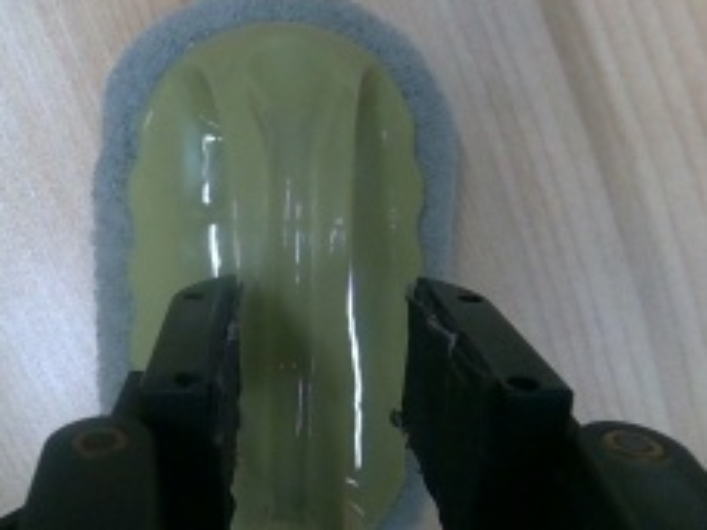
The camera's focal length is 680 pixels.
Q1. How far is the surface at (x=63, y=201) from me, looking through this camera? A rough figure will do. Reply in plain English.
A1. I'd estimate 6 inches.

Q2. Estimate the distance between the camera and the surface at (x=431, y=151). A rough figure will do. Reply in plain English.
A2. 6 inches or so.

Q3. Answer this for the image: the surface at (x=403, y=260) closer to the camera than the surface at (x=524, y=163)? Yes or no?
A3. Yes.

Q4. What depth would a depth sensor at the camera report for the surface at (x=527, y=169)? A rough figure will do. Reply in plain English.
A4. 7 inches.

Q5. Is the surface at (x=705, y=144) less than 10 inches out from the lens? Yes or no?
A5. Yes.

Q6. Compute the depth of the surface at (x=649, y=419) in camera coordinates. A rough figure will do. Reply in plain English.
A6. Its depth is about 8 inches.

